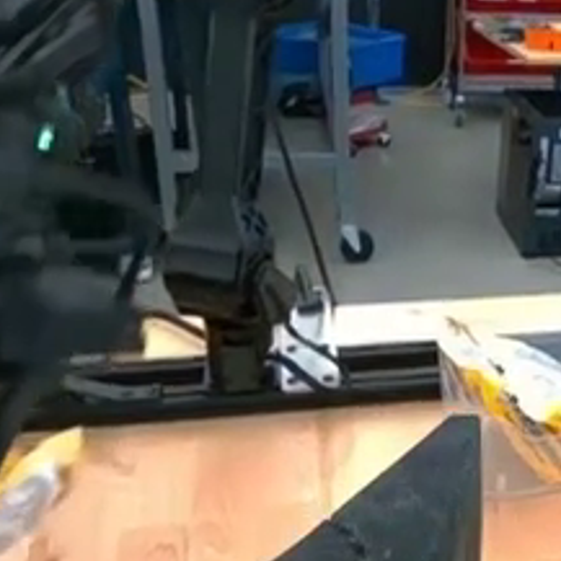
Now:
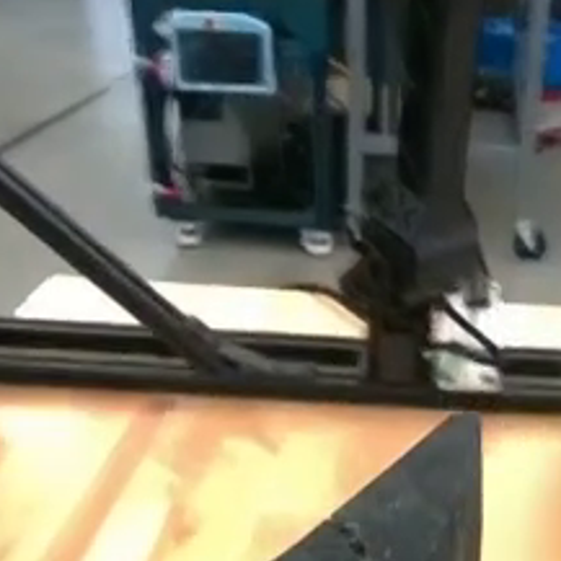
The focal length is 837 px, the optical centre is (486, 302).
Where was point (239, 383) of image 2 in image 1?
[83, 414]
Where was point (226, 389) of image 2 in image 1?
[69, 421]
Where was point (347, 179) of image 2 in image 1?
[161, 199]
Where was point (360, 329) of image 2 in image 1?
[198, 347]
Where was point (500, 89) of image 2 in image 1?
[309, 96]
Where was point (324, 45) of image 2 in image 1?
[118, 62]
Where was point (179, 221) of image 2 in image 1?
out of view
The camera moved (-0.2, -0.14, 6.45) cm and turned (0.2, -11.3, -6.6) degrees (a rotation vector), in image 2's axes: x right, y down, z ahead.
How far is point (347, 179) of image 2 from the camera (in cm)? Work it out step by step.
Same point in image 1: (161, 199)
Lens distortion: small
With the camera's turn undone = (161, 199) rotated by (-0.2, 11.3, 6.6) degrees = (352, 182)
Shift in x = 352 − 347 = 5 px, too small to triangulate
Depth ≈ 287.6 cm
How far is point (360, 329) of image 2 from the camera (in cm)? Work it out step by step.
Same point in image 1: (198, 347)
Lens distortion: small
With the camera's turn undone = (198, 347) rotated by (-0.2, 11.3, 6.6) degrees = (369, 325)
Shift in x = 369 − 360 = 9 px, too small to triangulate
Depth ≈ 76.1 cm
